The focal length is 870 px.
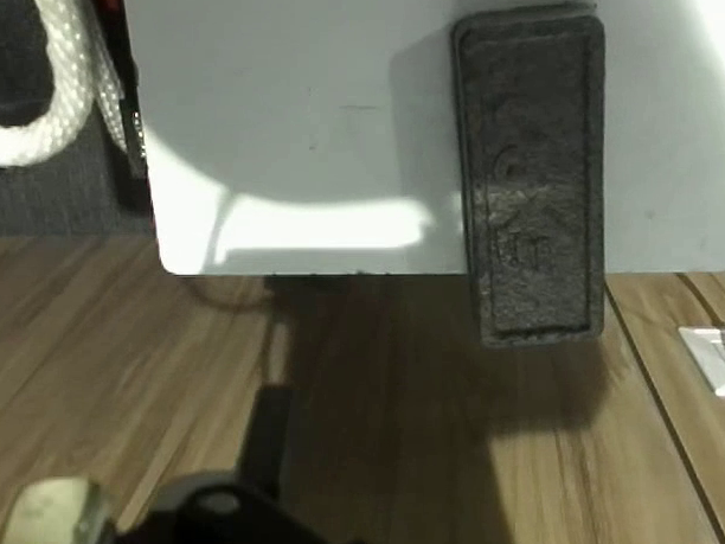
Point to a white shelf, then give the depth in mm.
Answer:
(292, 157), 354 mm

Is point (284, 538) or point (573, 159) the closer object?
point (284, 538)

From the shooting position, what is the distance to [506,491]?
0.680m

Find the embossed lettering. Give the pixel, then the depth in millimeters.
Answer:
(527, 250), 341 millimeters

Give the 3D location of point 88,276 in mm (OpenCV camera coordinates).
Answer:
(-375, 8, 1202)

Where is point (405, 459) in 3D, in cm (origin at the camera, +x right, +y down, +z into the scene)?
(3.7, 16.0, 73.3)

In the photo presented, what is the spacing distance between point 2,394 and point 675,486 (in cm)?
64.7

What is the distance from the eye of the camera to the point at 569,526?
63.3 cm

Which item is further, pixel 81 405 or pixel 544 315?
pixel 81 405

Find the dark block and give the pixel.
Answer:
[537, 74]

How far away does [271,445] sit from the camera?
0.128m

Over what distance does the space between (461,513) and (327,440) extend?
0.159 meters

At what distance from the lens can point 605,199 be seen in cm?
34.7

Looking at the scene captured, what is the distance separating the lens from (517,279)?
0.346 meters

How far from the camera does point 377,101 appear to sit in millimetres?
342

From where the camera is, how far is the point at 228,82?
347 millimetres

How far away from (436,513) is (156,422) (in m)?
0.296

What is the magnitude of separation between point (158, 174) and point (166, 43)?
53 millimetres

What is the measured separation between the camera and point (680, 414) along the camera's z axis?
775mm

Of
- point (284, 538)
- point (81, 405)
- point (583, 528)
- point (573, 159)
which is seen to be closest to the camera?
point (284, 538)
